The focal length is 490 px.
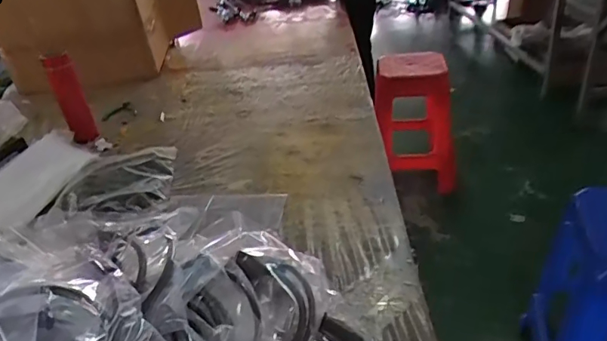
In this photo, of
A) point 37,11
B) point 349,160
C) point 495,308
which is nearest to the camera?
point 349,160

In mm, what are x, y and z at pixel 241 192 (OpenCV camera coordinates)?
(-129, 45, 1009)

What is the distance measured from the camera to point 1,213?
1.00m

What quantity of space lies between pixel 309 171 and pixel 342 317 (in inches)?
17.08

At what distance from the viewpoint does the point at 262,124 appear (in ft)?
4.31

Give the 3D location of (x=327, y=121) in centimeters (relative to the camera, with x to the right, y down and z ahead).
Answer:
(6.1, -12.7, 124.6)

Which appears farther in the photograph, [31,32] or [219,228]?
[31,32]

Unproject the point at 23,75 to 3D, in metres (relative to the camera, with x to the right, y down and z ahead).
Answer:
(-0.961, -0.328, 1.672)

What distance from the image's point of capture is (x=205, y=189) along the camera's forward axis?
40.18 inches

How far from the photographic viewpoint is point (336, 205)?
919 mm

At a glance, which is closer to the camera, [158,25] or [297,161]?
[297,161]

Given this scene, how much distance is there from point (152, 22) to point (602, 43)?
1900mm

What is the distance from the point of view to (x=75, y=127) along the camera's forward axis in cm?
126.4

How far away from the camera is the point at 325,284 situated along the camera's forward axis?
2.237 feet

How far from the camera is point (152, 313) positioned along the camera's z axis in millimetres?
512

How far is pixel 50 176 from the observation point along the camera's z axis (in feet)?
3.52

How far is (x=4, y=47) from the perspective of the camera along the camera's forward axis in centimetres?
162.4

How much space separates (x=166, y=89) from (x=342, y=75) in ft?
1.84

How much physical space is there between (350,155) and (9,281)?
0.74m

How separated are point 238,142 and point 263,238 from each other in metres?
0.50

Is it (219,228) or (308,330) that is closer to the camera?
(308,330)

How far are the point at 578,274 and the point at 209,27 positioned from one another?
6.319 ft

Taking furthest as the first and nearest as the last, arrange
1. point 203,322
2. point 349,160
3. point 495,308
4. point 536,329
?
point 495,308 → point 536,329 → point 349,160 → point 203,322
